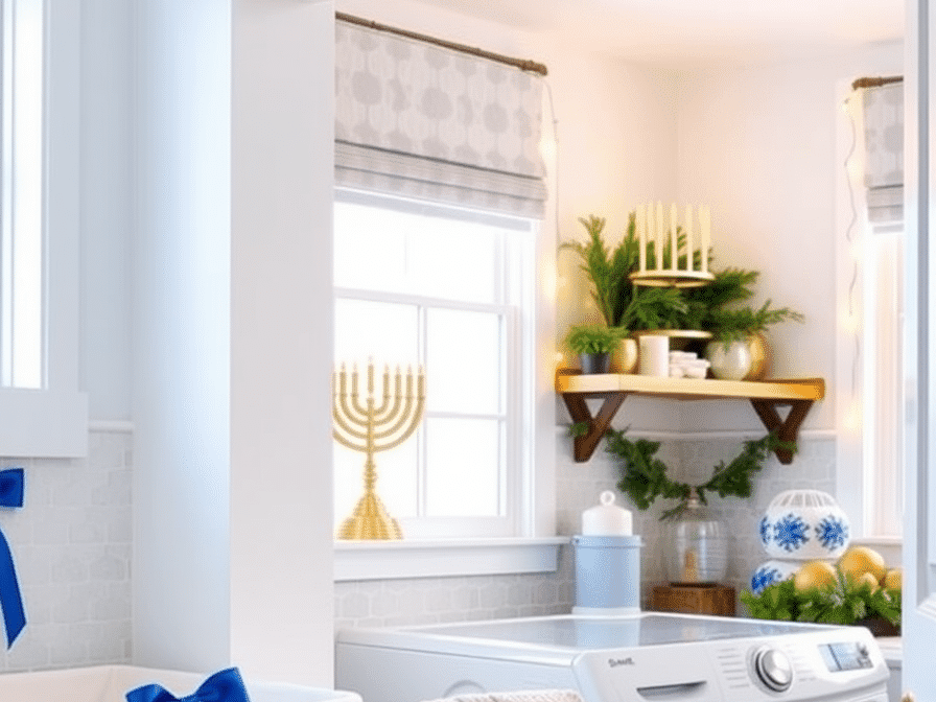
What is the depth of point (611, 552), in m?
4.137
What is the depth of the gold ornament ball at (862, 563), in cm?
428.1
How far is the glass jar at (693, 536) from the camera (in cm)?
463.7
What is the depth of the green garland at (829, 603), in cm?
405.1
